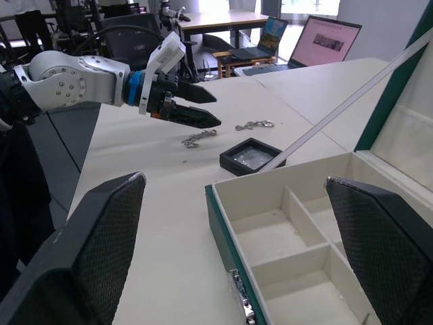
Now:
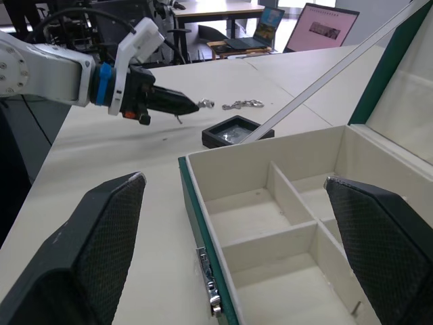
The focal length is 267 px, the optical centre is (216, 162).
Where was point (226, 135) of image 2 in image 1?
[241, 157]
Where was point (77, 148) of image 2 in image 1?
[106, 172]
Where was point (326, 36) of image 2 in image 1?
[330, 48]
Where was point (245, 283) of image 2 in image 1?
[268, 297]
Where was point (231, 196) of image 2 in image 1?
[250, 216]
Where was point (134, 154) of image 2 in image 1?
[158, 177]
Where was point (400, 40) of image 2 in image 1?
[398, 80]
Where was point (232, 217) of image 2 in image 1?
[253, 236]
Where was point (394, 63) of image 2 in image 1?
[393, 98]
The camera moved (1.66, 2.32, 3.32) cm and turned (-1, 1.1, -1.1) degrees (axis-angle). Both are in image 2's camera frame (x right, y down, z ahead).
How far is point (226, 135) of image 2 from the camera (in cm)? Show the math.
Match in image 1: (241, 157)
Lens distortion: small
With the camera's turn undone = (241, 157) rotated by (1, -1.1, 1.1) degrees = (236, 153)
Shift in y = 153 - 135 = 18 px
Pixels from centre = 153 - 162 = -9 px
Depth = (focal length * move down - pixels from centre * move ahead) / shift = (267 * 2.32 - (-9) * 3.32) / 18 = (619.44 - (-29.88)) / 18 = 649.32 / 18 = 36.1 cm
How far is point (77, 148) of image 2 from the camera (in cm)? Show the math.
Match in image 1: (106, 172)
Lens distortion: small
With the camera's turn undone = (106, 172) rotated by (1, -1.1, 1.1) degrees = (100, 165)
Shift in x = 100 - 77 = 23 px
Pixels from centre = 100 - 216 = -116 px
Depth = (focal length * move right - pixels from centre * move ahead) / shift = (267 * 1.66 - (-116) * 3.32) / 23 = (443.22 - (-385.12)) / 23 = 828.34 / 23 = 36.0 cm
